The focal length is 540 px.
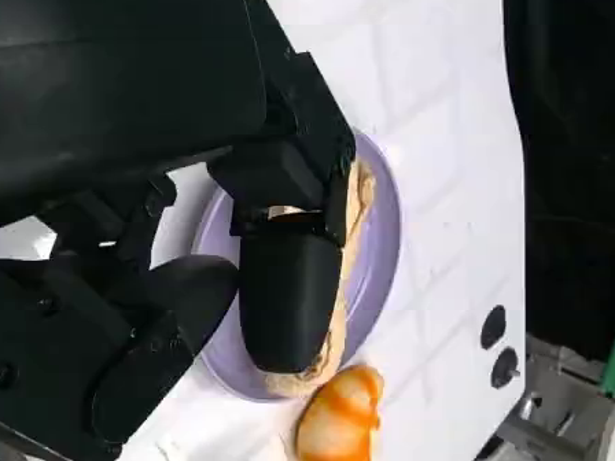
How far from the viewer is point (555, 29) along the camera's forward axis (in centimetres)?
79.8

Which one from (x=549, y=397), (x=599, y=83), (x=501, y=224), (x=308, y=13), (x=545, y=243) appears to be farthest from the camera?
(x=549, y=397)

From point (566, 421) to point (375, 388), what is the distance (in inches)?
103.18

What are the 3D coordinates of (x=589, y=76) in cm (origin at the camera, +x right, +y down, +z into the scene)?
(39.3, -21.6, 79.1)

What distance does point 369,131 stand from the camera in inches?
16.85

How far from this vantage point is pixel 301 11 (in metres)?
0.36

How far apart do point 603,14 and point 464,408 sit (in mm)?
549

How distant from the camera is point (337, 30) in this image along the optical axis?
0.38 meters

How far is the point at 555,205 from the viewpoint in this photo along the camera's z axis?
35.57 inches

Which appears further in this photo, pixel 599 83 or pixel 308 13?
pixel 599 83

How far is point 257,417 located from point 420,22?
0.34 metres

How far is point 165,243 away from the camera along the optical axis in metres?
0.32

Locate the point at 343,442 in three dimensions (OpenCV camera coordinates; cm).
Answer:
(3.0, 17.5, 43.6)

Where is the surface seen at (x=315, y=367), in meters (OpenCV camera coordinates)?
(0.005, 0.088, 0.344)

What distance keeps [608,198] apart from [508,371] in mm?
320

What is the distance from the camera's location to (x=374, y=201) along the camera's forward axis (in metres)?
0.42

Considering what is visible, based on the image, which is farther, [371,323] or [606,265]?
[606,265]

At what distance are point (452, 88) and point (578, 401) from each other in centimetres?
255.2

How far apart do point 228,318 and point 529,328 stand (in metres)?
0.83

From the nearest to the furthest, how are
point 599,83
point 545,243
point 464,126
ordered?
point 464,126 → point 599,83 → point 545,243

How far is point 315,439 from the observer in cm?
43.3

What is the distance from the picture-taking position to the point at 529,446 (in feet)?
4.32

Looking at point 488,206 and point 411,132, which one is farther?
point 488,206
